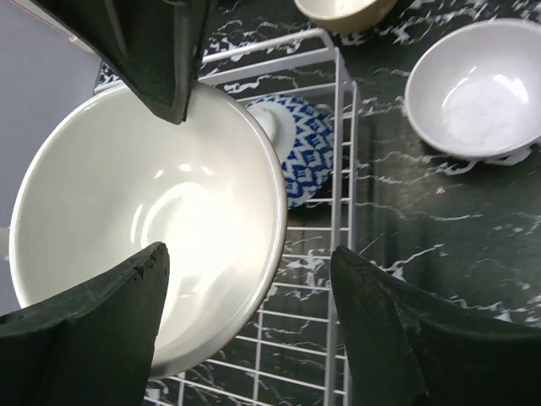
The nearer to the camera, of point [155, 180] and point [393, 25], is point [155, 180].
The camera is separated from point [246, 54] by 47.3 cm.
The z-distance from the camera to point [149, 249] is 13.0 cm.
